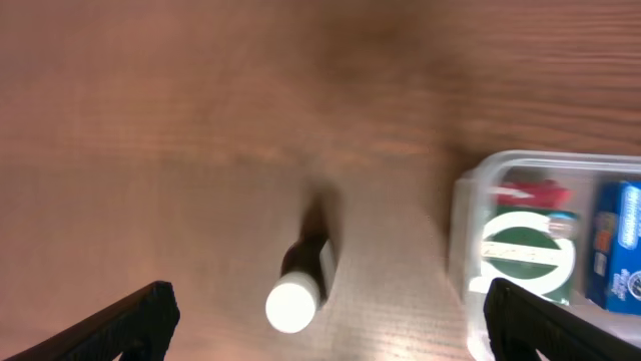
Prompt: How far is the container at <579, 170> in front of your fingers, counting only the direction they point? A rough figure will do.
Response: 7 inches

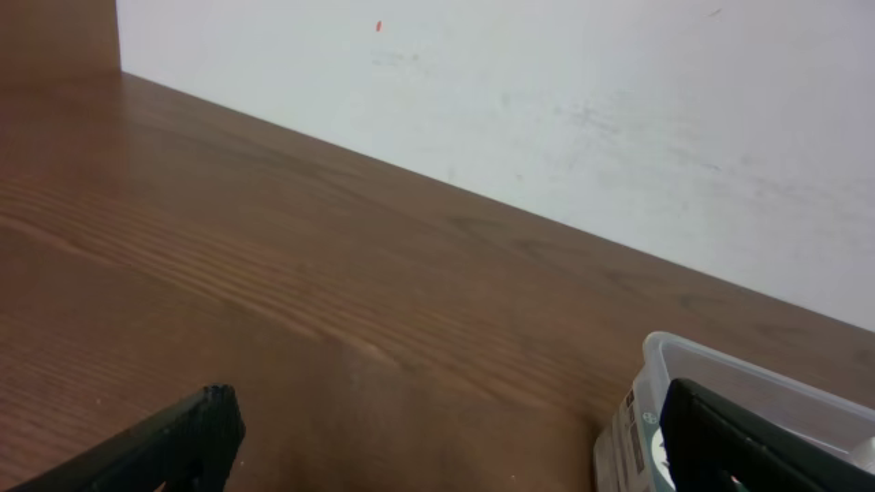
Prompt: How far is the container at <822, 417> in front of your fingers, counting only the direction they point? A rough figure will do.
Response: 5 inches

